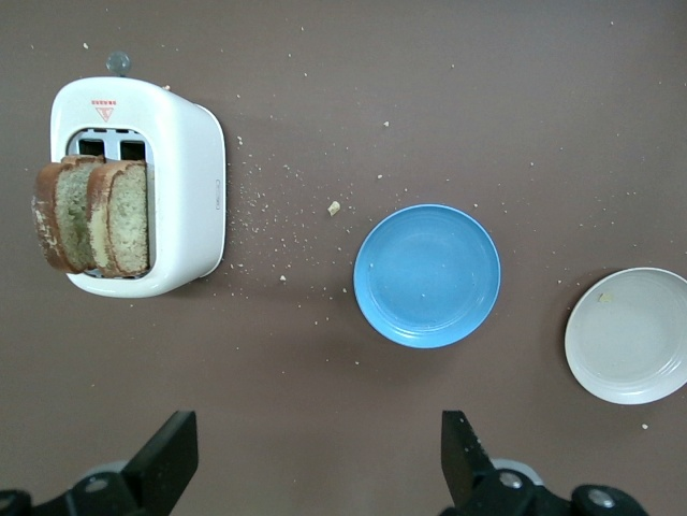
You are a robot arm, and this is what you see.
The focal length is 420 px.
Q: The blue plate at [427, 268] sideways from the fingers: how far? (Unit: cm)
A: right by 12.1 cm
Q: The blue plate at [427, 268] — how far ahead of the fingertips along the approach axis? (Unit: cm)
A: about 41.7 cm
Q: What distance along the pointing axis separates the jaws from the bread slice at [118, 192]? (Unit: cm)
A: about 21.1 cm
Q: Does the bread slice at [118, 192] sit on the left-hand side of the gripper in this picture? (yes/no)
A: yes
